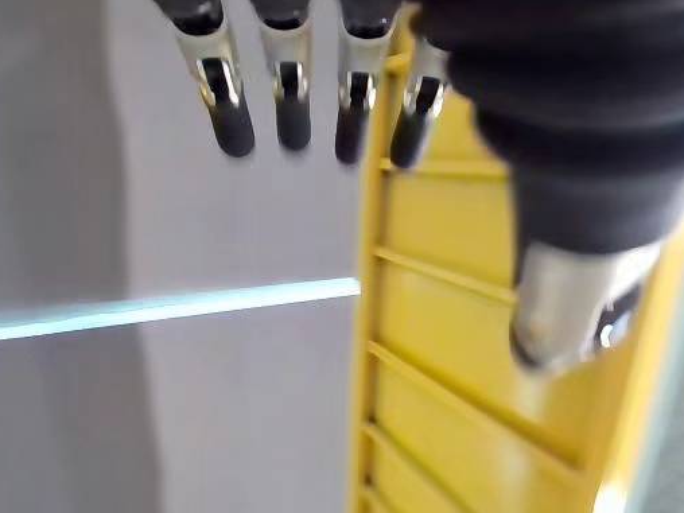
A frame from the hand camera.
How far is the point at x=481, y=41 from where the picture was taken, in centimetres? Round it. 6 centimetres
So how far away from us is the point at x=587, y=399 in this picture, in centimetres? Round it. 22 centimetres
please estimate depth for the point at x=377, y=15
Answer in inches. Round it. 5 inches
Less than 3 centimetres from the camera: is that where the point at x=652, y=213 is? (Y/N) N
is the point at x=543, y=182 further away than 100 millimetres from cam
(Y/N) N
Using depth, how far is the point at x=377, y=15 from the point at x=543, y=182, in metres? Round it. 0.08 metres
